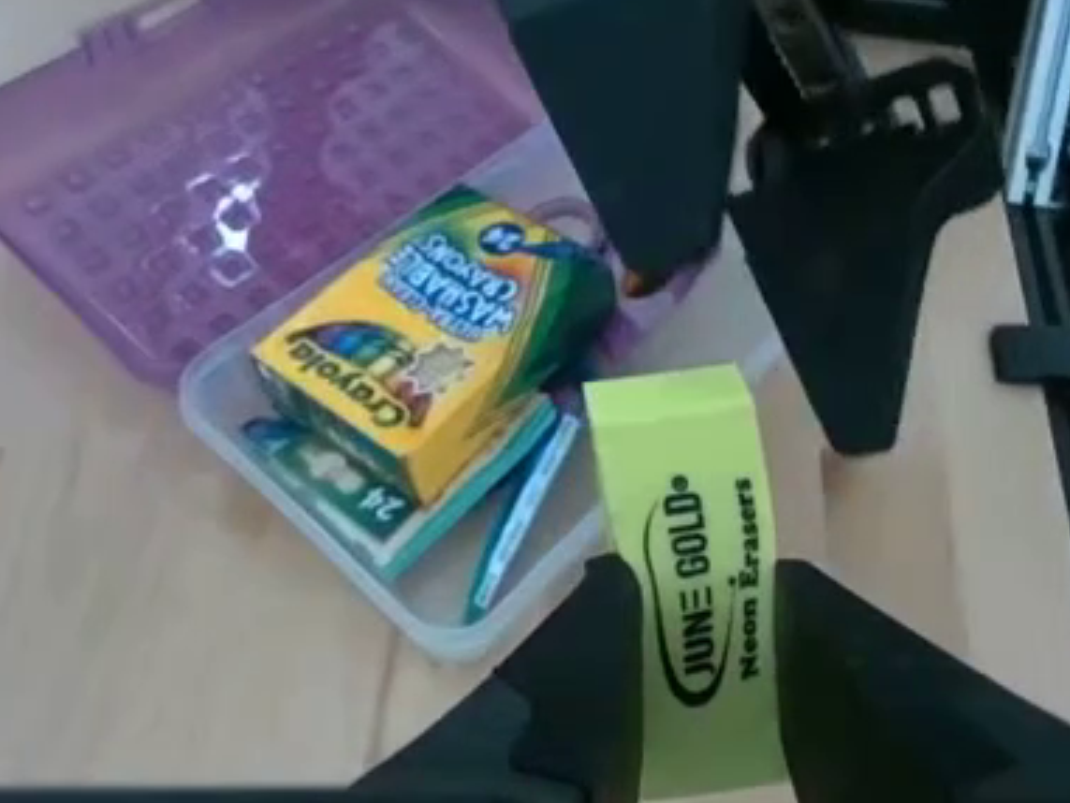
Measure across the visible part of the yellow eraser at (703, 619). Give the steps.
Actual span: about 5.0 cm
Opposite edges: (668, 370), (727, 790)
Span in the image = sqrt((727 - 668)^2 + (790 - 370)^2) = 424 px
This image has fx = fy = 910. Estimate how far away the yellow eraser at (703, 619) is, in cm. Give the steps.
Depth = focal length * actual span / span in the image = 910 * 5.0 / 424 = 10.7 cm
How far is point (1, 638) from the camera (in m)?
0.272
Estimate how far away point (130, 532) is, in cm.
29.3
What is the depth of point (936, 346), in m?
0.364
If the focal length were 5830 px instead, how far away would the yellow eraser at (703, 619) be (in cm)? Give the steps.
Depth = focal length * actual span / span in the image = 5830 * 5.0 / 424 = 68.8 cm
